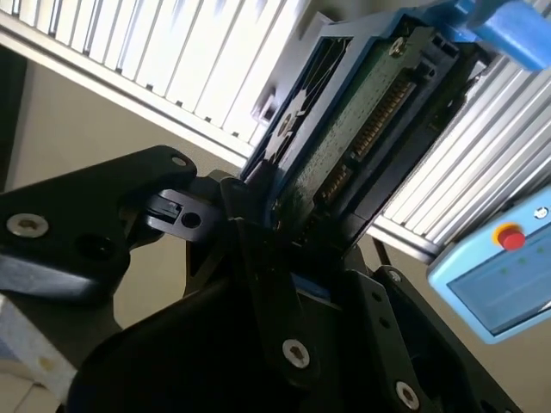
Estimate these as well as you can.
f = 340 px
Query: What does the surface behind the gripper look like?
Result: Plain beige, with ribbed silvery-white strips
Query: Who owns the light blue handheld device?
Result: The photo can't show who owns it.
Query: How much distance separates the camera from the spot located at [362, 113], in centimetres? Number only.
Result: 10.5
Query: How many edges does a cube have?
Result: Twelve edges
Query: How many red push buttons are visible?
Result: One
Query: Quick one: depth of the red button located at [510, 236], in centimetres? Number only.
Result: 43.7
